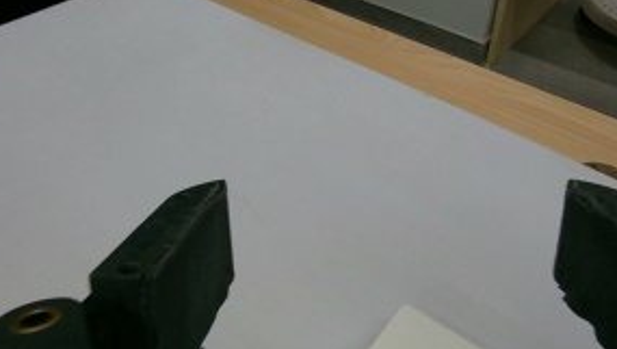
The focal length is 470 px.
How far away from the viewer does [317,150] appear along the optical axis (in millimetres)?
341

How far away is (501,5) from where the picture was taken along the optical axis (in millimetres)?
1362

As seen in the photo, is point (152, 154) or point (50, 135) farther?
point (50, 135)

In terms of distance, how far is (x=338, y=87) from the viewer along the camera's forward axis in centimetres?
39.5

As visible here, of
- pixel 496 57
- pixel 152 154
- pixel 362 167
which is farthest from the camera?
pixel 496 57

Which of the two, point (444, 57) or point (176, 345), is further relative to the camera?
point (444, 57)

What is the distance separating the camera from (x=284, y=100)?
1.269 ft

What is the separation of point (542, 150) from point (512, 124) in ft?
0.187

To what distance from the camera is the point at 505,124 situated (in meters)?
0.376

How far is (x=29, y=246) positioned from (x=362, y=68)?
280mm

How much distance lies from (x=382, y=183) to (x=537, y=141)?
0.475 ft

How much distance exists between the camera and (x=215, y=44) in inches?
18.01

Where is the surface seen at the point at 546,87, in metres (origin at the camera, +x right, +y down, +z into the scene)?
(0.733, -0.268, 1.384)

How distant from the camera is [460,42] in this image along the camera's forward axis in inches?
59.15

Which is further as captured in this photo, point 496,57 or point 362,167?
point 496,57

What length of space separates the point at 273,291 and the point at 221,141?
5.37 inches

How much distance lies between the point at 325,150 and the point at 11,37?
356 millimetres

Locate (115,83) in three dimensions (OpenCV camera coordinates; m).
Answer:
(-0.164, -0.078, 0.421)

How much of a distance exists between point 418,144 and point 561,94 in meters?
1.245

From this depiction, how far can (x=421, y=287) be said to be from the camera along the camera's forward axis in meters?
0.255

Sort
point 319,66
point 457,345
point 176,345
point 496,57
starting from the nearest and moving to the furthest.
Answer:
point 176,345, point 457,345, point 319,66, point 496,57

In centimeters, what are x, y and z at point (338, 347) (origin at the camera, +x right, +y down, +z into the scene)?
(1.6, 8.7, 23.5)

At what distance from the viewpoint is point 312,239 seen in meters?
0.284
